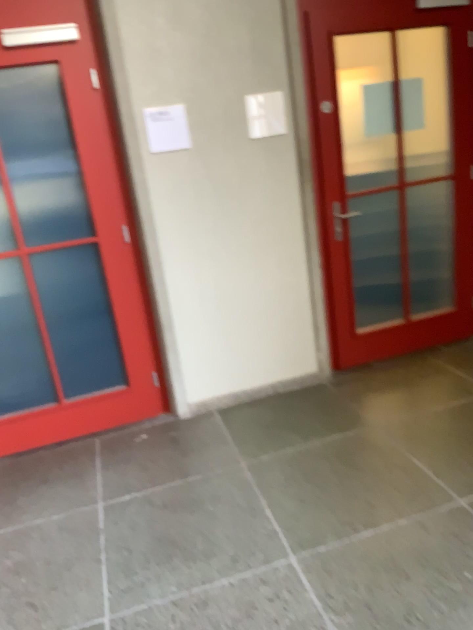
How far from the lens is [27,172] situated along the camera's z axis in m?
2.68

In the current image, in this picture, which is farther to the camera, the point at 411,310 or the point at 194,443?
the point at 411,310

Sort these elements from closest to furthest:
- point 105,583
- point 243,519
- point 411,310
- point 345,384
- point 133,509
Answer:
point 105,583 < point 243,519 < point 133,509 < point 345,384 < point 411,310

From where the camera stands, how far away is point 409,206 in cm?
331

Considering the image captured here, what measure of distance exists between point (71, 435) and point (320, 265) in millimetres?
1761

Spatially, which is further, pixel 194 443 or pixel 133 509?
pixel 194 443

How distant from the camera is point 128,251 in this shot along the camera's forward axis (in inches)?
116

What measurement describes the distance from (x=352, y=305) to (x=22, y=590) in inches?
91.2

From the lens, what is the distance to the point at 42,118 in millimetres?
2633

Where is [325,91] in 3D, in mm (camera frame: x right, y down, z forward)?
(486, -1232, 2965)

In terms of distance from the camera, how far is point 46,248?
9.14 feet

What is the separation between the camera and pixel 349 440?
2686mm

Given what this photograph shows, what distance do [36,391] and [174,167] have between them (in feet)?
4.69

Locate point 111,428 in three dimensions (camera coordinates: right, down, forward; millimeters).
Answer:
(-737, 671, 3115)

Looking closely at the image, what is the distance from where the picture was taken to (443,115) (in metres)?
3.24

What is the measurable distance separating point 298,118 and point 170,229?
924 millimetres

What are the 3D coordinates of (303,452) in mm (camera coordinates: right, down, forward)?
(324, 690, 2639)

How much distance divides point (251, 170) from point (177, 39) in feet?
2.42

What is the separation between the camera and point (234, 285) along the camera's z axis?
306 cm

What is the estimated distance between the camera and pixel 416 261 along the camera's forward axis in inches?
136

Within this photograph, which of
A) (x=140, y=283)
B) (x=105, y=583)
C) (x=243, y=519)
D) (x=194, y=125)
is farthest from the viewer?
(x=140, y=283)

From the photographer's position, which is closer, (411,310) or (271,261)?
(271,261)

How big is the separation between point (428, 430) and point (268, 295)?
1.14 meters
